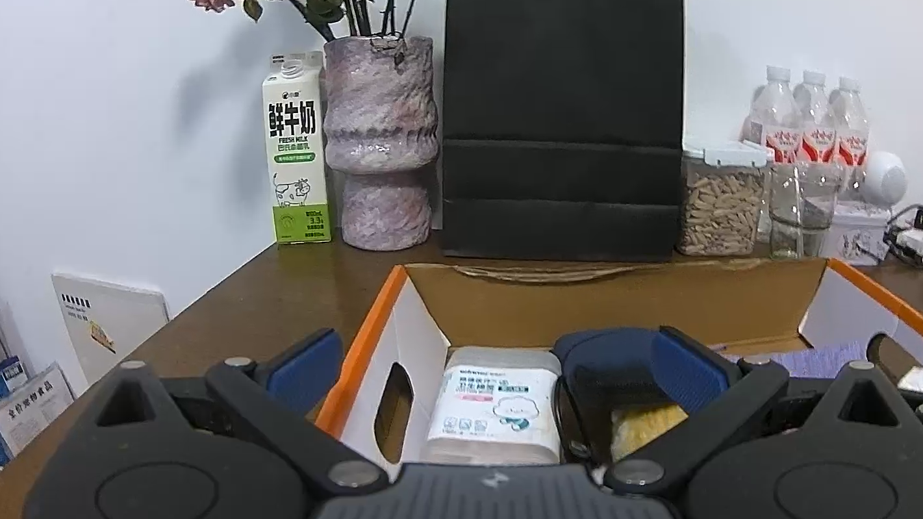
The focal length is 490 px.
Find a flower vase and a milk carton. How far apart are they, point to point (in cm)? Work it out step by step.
Flower vase: at (377, 83), depth ≈ 49.4 cm
Milk carton: at (290, 89), depth ≈ 53.2 cm
Offset in the image plane ≈ 12.0 cm
Depth offset = 53.2 − 49.4 = 3.8 cm
Distance = √(offset in the image plane² + depth offset²) = √(12.0² + 3.8²) = 12.6 cm
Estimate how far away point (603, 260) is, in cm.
52.9
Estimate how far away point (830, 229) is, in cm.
48.2
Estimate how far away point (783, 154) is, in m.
0.530
